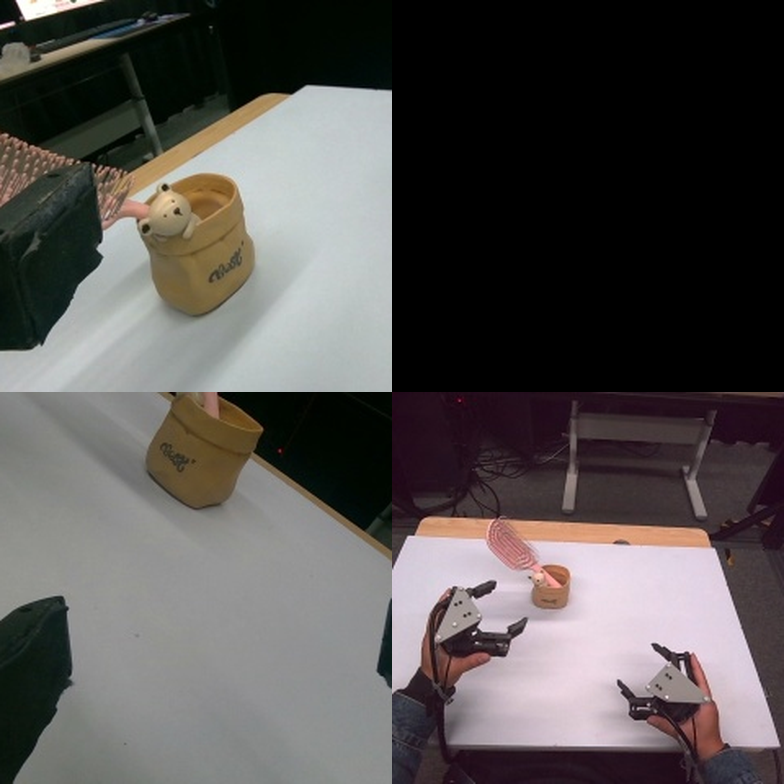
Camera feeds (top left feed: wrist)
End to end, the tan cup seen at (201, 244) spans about 10.4 centimetres.
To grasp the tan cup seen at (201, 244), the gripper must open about 7.4 centimetres.
